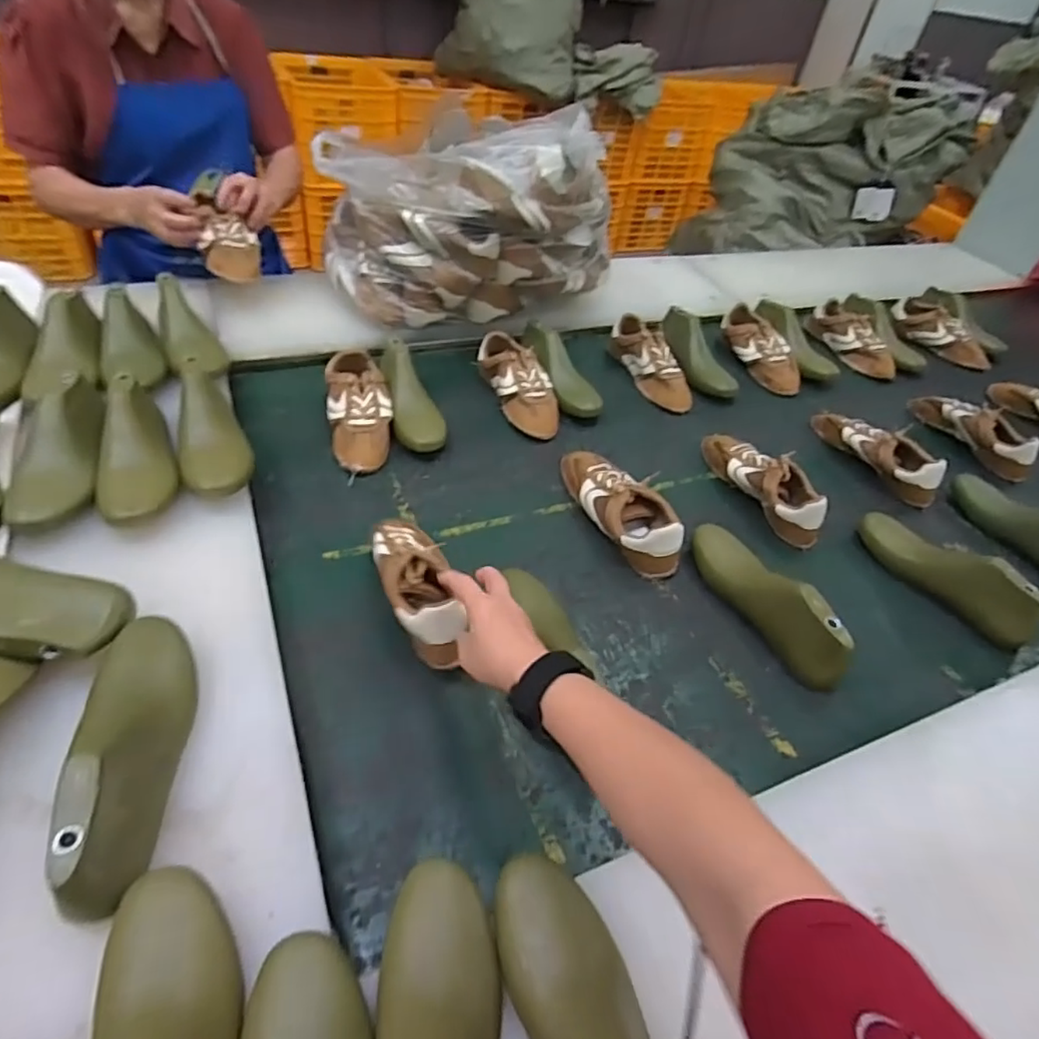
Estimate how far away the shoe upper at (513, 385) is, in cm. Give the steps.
Endpoints: (492, 331), (550, 440)
Physical span ≈ 19.7 cm
Span in pixels = sqrt((550 - 492)^2 + (440 - 331)^2) = 123 px
Focal length ≈ 620 px
Depth = focal length * physical span / span in pixels = 620 * 19.7 / 123 = 99.3 cm
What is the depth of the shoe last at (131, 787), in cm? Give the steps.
Endpoints: (165, 617), (71, 919)
Physical span ≈ 24.1 cm
Span in pixels = sqrt((165 - 71)^2 + (919 - 617)^2) = 316 px
Depth = focal length * physical span / span in pixels = 620 * 24.1 / 316 = 47.3 cm
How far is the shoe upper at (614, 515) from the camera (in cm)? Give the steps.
Endpoints: (567, 453), (674, 574)
Physical span ≈ 21.3 cm
Span in pixels = sqrt((674 - 567)^2 + (574 - 453)^2) = 162 px
Depth = focal length * physical span / span in pixels = 620 * 21.3 / 162 = 81.5 cm
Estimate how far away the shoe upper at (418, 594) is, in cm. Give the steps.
Endpoints: (396, 519), (448, 670)
Physical span ≈ 17.1 cm
Span in pixels = sqrt((448 - 396)^2 + (670 - 519)^2) = 160 px
Depth = focal length * physical span / span in pixels = 620 * 17.1 / 160 = 66.3 cm
